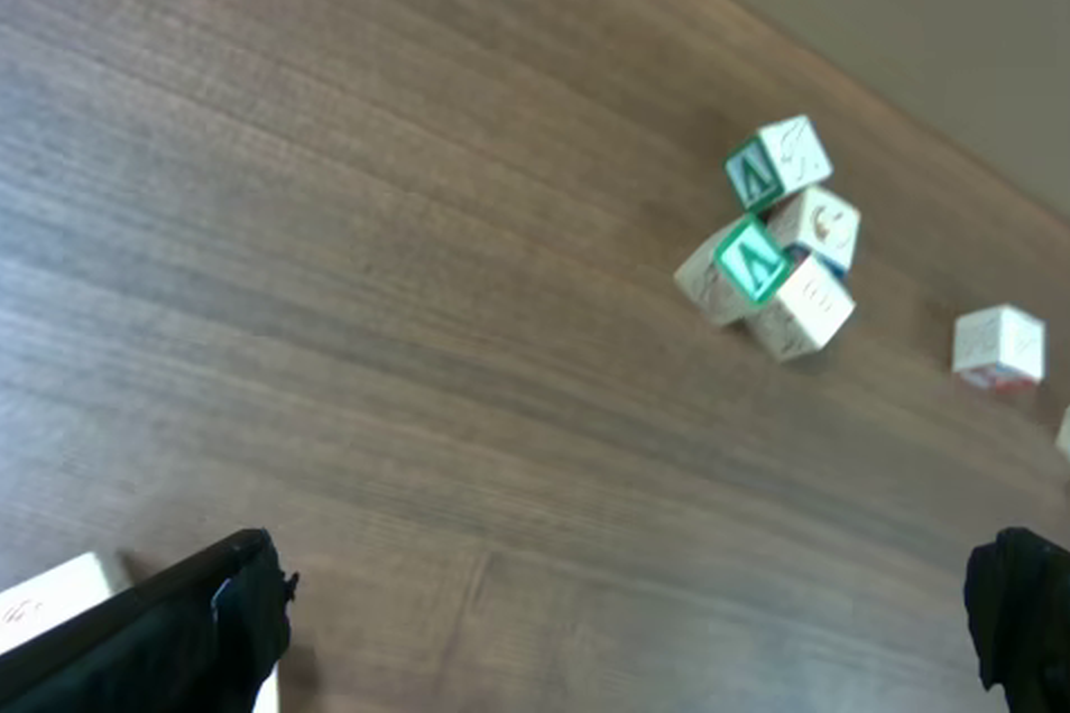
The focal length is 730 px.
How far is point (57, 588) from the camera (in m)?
0.168
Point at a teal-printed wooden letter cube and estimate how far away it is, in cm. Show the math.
Location: (779, 162)
Endpoints: (733, 183), (818, 140)
Size in the image = sqrt((818 - 733)^2 + (183 - 140)^2) = 95 px
True size ≈ 4.0 cm
Depth = focal length * true size / size in the image = 730 * 4.0 / 95 = 30.7 cm
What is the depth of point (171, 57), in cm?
23.6
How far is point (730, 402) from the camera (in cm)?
29.7
